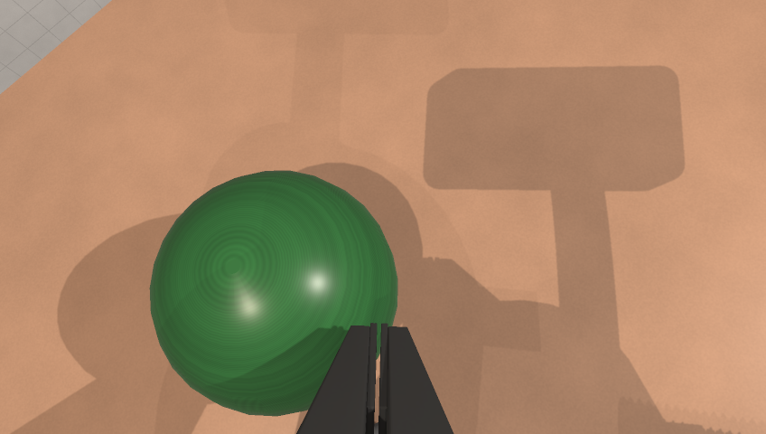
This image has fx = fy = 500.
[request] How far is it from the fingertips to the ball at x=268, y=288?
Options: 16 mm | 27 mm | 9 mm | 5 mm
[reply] 27 mm
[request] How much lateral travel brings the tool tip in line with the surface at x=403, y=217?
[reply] 7 mm right
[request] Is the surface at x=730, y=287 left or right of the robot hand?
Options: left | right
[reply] right
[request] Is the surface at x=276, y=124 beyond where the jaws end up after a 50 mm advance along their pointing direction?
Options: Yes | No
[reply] Yes
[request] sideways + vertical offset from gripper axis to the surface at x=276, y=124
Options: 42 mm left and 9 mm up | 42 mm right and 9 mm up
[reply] 42 mm left and 9 mm up
